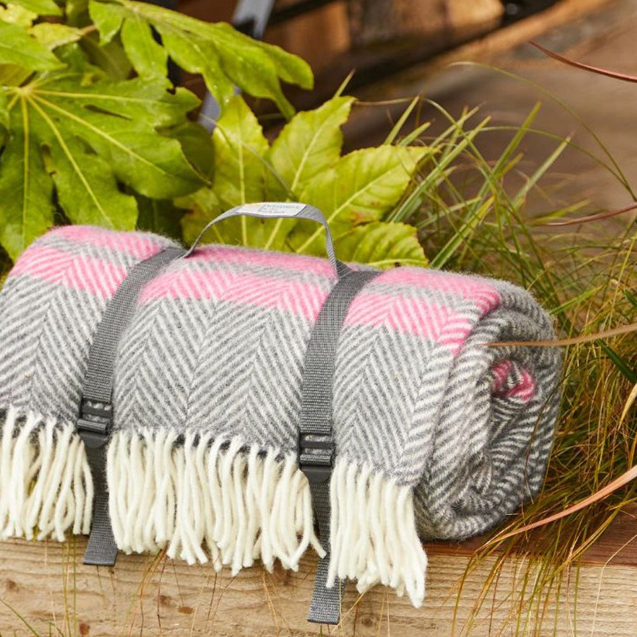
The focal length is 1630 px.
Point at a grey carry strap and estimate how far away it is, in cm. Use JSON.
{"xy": [322, 430], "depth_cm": 123.6}
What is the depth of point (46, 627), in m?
1.454
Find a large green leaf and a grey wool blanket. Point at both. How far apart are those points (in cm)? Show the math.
Large green leaf: pixel (309, 184), depth ≈ 156.8 cm
Grey wool blanket: pixel (246, 403), depth ≈ 125.6 cm
Offset in the image plane ≈ 22.4 cm
Depth offset = 156.8 − 125.6 = 31.2 cm
Straight-line distance = √(offset in the image plane² + depth offset²) = √(22.4² + 31.2²) = 38.4 cm
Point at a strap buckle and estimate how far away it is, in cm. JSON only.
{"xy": [316, 456], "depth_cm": 123.6}
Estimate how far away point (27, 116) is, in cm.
152.4
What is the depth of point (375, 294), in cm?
125.9
